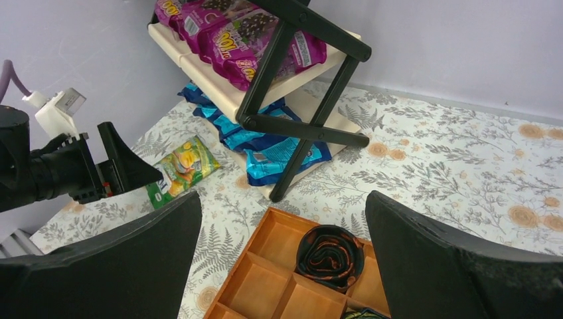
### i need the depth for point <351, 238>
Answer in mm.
414mm

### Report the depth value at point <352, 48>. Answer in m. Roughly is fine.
0.43m

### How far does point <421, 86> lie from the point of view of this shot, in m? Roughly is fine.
0.67m

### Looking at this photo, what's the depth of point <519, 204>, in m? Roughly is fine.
0.47m

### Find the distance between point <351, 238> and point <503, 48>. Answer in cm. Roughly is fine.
47cm

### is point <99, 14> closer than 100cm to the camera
yes

